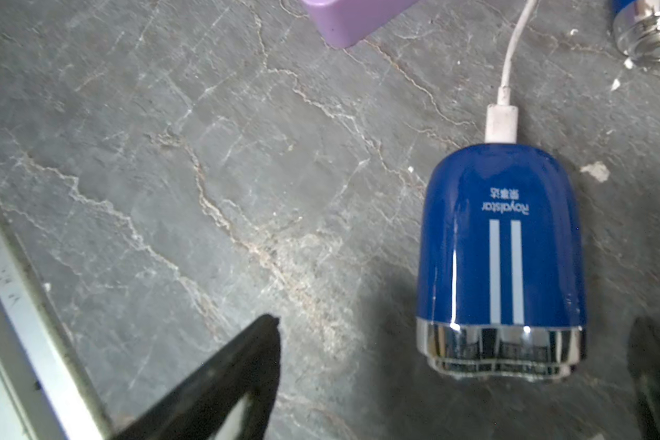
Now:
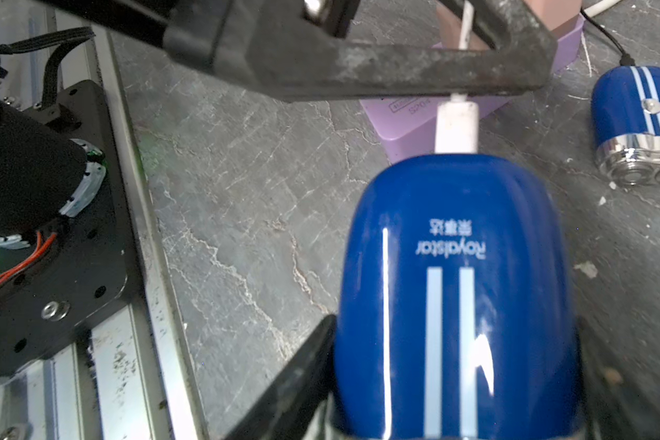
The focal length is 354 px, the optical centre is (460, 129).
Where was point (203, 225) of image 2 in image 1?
[48, 145]
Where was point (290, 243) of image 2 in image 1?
[189, 163]
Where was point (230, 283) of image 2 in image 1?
[106, 225]
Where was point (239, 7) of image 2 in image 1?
out of view
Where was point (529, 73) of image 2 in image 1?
moved
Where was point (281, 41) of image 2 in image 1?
moved
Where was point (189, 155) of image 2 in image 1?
[3, 41]
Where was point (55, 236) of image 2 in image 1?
out of view
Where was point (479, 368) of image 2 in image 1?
moved
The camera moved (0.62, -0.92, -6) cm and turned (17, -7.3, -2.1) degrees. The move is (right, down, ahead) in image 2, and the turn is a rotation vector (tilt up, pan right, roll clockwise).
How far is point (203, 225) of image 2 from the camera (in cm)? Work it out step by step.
Same point in image 1: (48, 145)
Lens distortion: small, but non-square pixels can throw off triangulation
Depth ≈ 22.3 cm
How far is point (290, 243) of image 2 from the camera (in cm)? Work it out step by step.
Same point in image 1: (189, 163)
Lens distortion: small, but non-square pixels can throw off triangulation
Depth ≈ 21.1 cm
